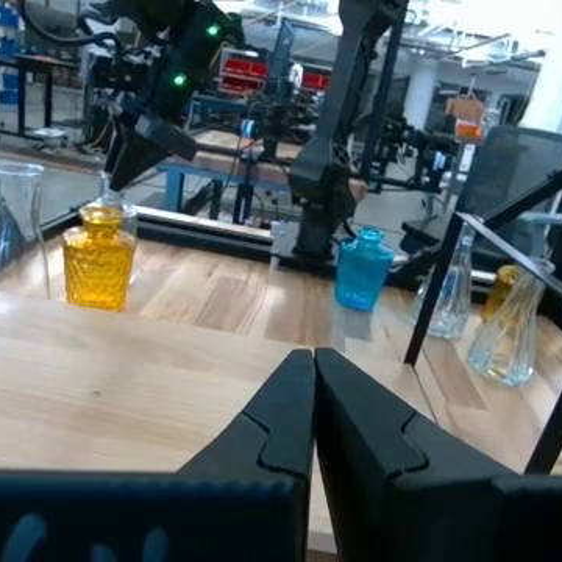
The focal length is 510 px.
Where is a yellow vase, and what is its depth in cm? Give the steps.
Pixel: (100, 247)
Edges: (65, 250), (131, 260)
Size in pixels = √((131 − 65)² + (260 − 250)²) = 67 px
Real size ≈ 6.6 cm
Distance from the camera = focal length × real size / size in pixels = 510 × 6.6 / 67 = 50.2 cm
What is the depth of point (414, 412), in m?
0.074
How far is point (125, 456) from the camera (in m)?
0.277
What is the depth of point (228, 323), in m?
0.554
